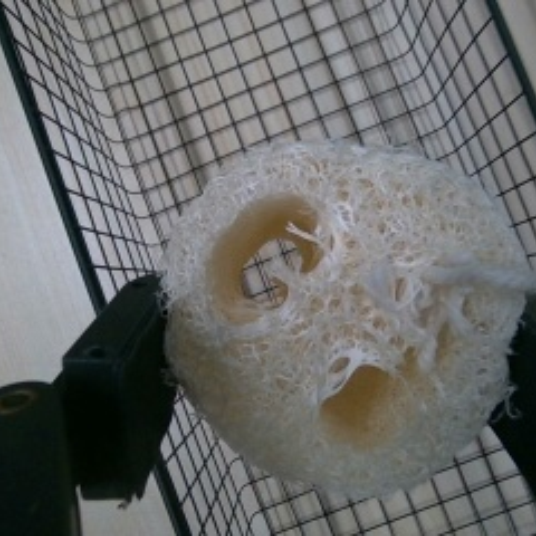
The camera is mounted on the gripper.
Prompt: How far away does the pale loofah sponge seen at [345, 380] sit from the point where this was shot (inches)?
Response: 3.0 in.

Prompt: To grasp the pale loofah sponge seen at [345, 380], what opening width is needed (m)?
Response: 0.060 m.

